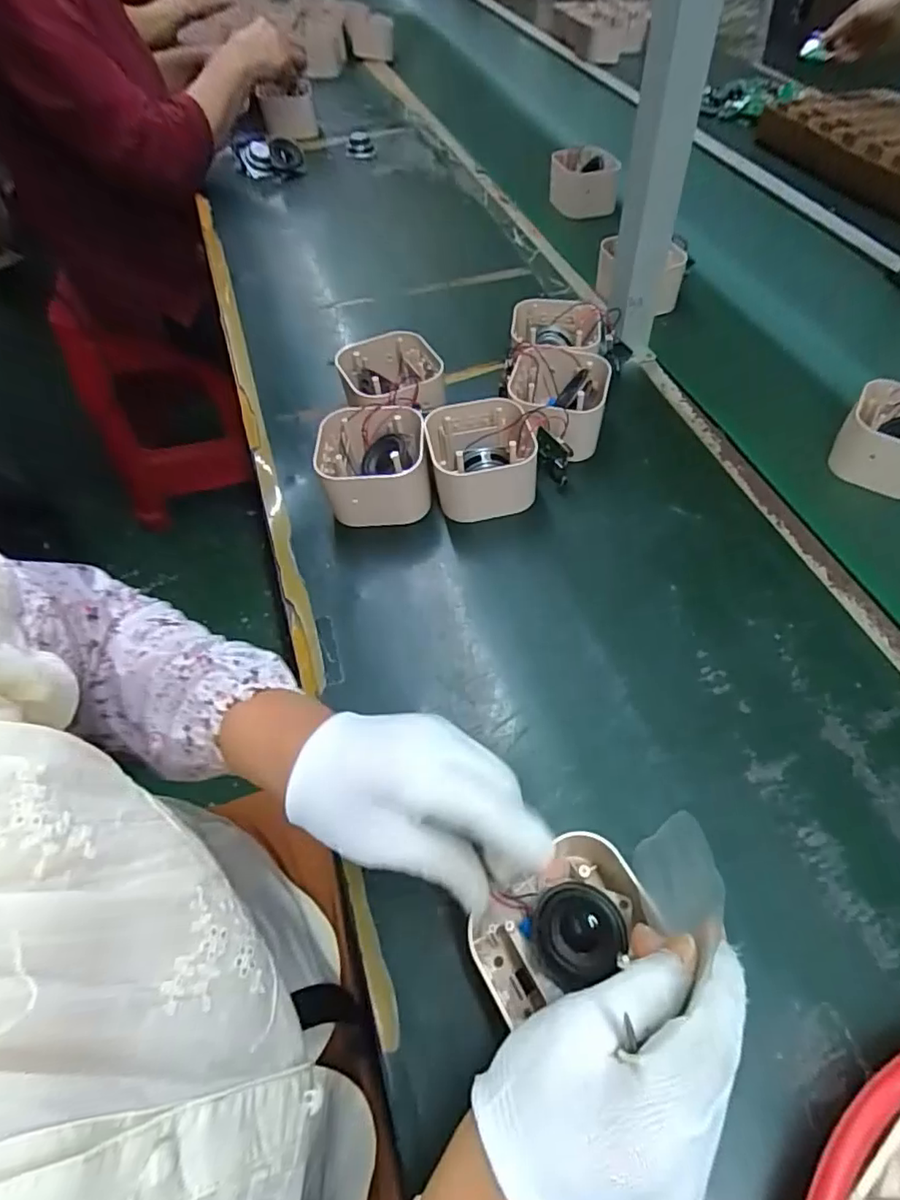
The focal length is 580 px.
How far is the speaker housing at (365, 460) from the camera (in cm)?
50.6
